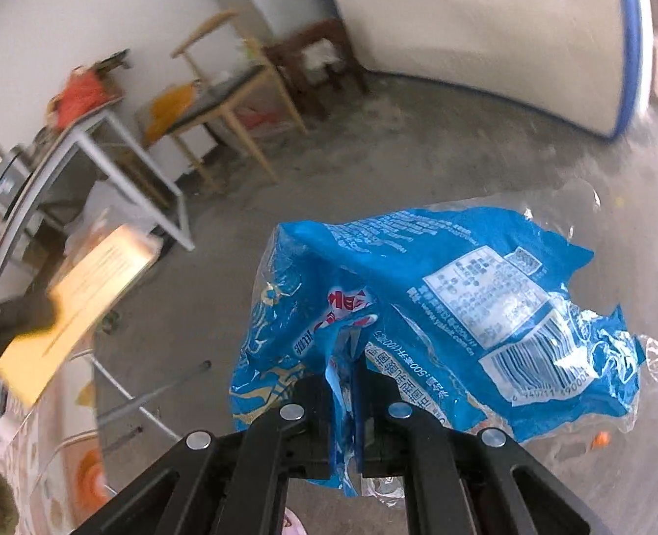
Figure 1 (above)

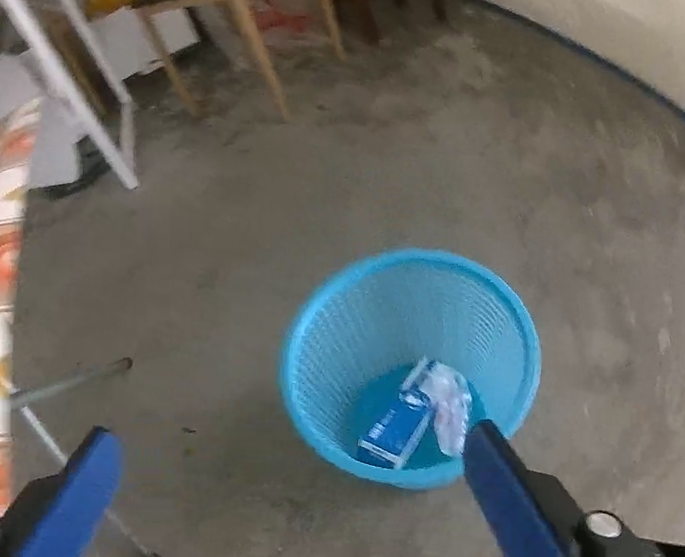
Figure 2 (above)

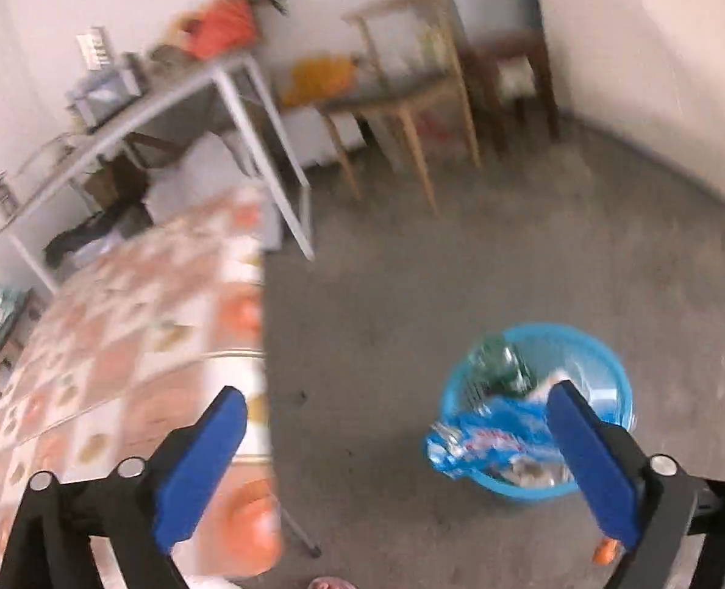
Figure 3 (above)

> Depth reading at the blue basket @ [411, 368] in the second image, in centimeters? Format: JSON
{"result_cm": 59.5}
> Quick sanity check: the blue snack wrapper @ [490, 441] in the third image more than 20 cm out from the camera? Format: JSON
{"result": true}
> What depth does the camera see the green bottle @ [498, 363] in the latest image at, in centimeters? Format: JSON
{"result_cm": 43.1}
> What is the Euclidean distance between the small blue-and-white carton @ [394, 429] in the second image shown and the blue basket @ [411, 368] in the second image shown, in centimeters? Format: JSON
{"result_cm": 11.8}
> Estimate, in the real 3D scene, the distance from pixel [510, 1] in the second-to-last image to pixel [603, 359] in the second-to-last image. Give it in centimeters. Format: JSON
{"result_cm": 119.2}
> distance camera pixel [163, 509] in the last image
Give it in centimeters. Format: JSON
{"result_cm": 6.2}
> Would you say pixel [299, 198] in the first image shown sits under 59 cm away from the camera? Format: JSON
{"result": false}
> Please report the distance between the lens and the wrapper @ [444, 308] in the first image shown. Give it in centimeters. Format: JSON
{"result_cm": 9.3}
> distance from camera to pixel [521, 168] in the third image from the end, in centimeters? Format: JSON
{"result_cm": 66.3}
